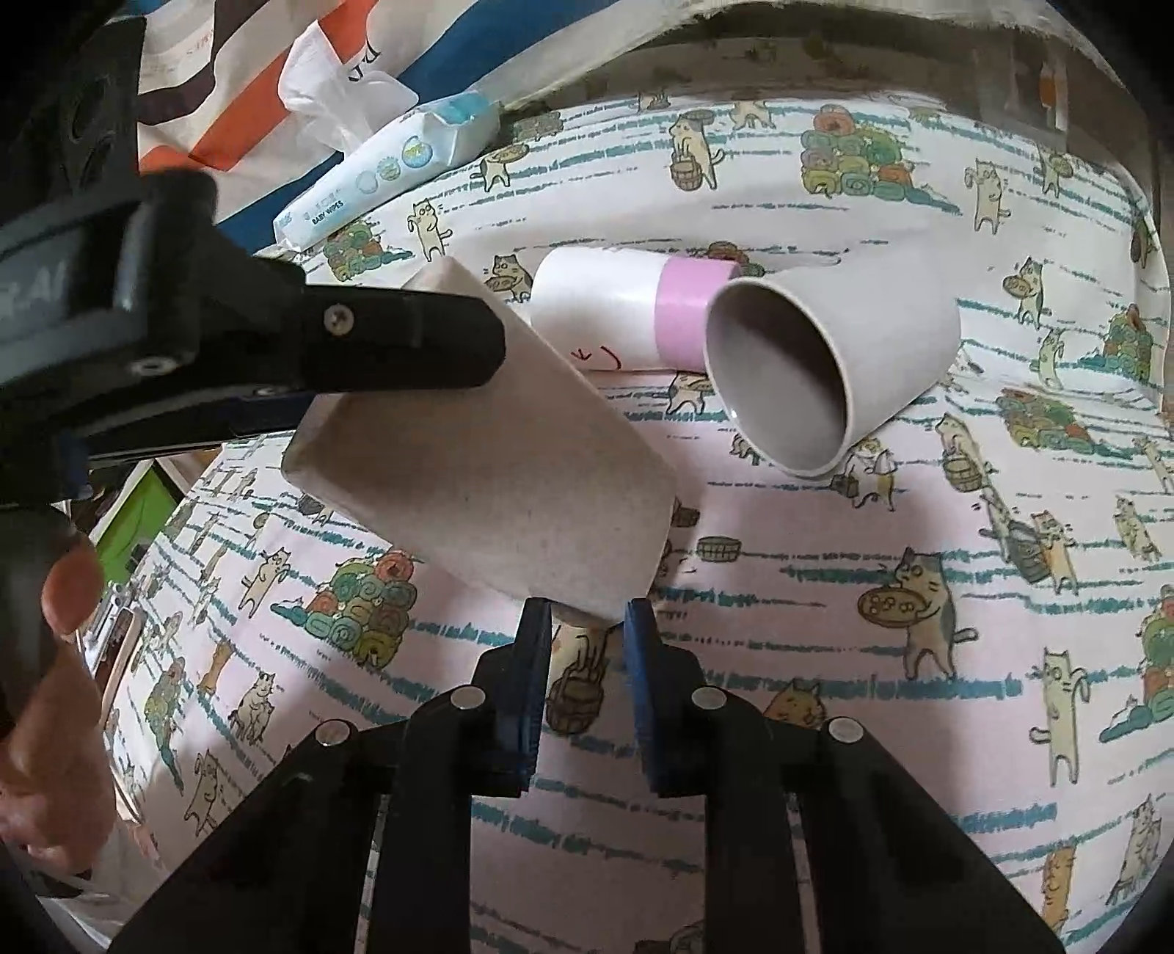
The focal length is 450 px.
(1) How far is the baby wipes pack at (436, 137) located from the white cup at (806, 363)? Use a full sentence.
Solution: The real-world distance between the baby wipes pack at (436, 137) and the white cup at (806, 363) is approximately 289 millimeters.
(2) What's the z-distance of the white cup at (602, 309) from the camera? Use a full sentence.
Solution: The depth of the white cup at (602, 309) is 223 millimeters.
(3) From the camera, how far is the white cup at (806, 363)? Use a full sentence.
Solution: From the lens, the white cup at (806, 363) is about 204 millimeters away.
